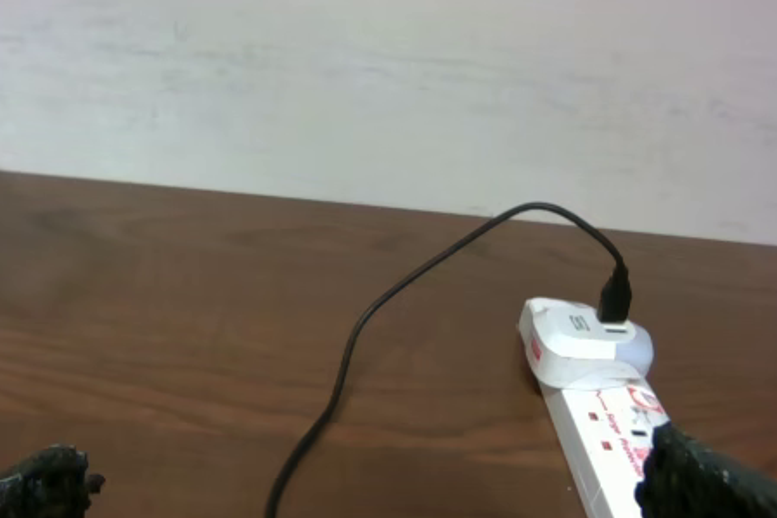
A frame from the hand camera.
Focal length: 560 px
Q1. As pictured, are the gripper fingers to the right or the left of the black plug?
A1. left

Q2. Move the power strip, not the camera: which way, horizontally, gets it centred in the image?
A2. left

